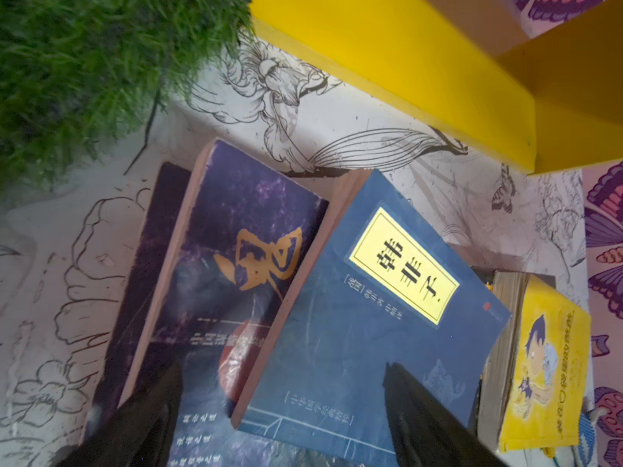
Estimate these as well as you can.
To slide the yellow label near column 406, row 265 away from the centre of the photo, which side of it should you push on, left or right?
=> Left.
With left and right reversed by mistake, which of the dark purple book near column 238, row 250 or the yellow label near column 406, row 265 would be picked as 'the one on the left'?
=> The yellow label.
